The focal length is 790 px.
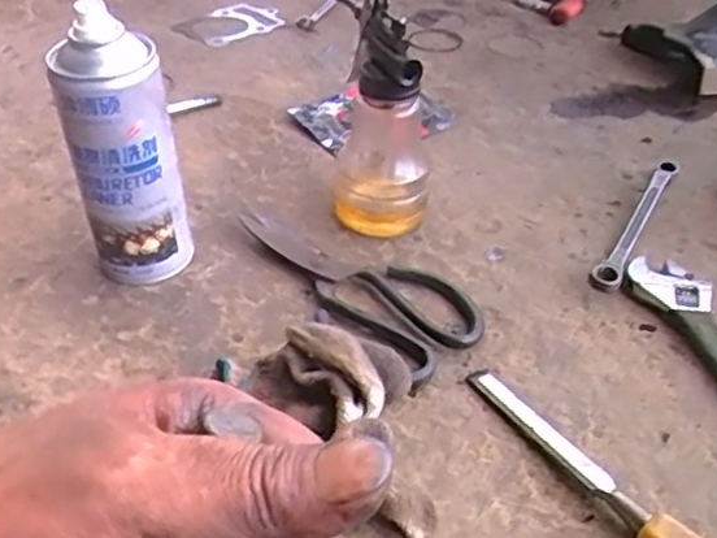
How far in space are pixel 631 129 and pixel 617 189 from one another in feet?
0.411

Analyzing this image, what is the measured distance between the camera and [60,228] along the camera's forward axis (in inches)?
23.77

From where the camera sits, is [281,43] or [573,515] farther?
[281,43]

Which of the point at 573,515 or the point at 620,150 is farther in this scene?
the point at 620,150

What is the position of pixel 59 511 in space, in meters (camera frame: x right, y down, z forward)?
(-0.069, 0.056, 0.182)

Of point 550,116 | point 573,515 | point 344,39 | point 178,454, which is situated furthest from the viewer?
point 344,39

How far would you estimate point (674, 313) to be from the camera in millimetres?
547

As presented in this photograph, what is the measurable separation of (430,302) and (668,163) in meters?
0.290

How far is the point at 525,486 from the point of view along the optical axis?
0.434 metres

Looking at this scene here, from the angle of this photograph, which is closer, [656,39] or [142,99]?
[142,99]

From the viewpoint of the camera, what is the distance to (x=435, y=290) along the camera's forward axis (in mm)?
553

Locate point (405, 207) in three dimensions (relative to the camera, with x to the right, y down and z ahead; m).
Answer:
(0.035, -0.046, 0.590)

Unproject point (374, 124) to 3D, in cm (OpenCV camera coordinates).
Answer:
(1.2, -10.6, 57.6)

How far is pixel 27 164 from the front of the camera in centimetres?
67.2

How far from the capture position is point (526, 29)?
100.9cm

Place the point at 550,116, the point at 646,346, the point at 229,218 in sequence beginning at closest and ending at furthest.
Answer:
the point at 646,346
the point at 229,218
the point at 550,116

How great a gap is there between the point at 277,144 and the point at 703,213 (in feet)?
1.211

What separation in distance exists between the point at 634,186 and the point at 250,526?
1.883 feet

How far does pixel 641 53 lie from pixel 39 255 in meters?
0.708

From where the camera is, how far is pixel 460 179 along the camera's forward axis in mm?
684

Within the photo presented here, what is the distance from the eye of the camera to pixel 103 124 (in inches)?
18.40

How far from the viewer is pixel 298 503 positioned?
18.5 cm

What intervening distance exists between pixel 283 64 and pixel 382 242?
326 mm
